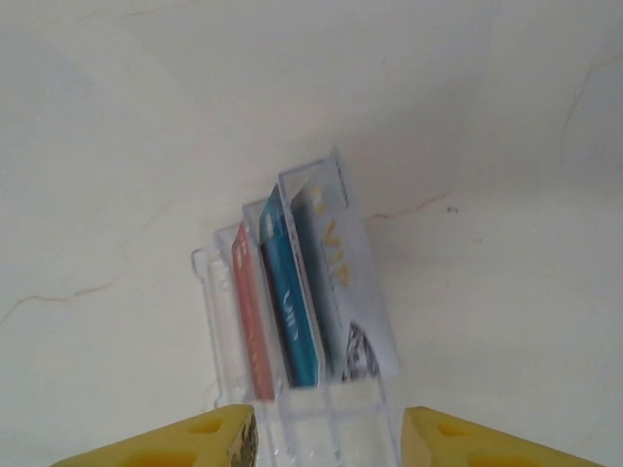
Quick check: is the blue card @ column 291, row 314 to the left of the end effector? (yes/no) yes
Does the distance between the grey card @ column 342, row 280 and the gripper's forward line stay within 0.91 inches? (yes/no) yes
Is the red card @ column 251, row 336 right of the claw? (yes/no) no
If the gripper moves 4 inches straight forward, do its fingertips undershoot the position level with the grey card @ column 342, row 280? (yes/no) no
Say the robot moves its gripper 6 inches forward in the direction it's pointing. Would the fingertips end up short of where they'd be level with the blue card @ column 291, row 314? (yes/no) no
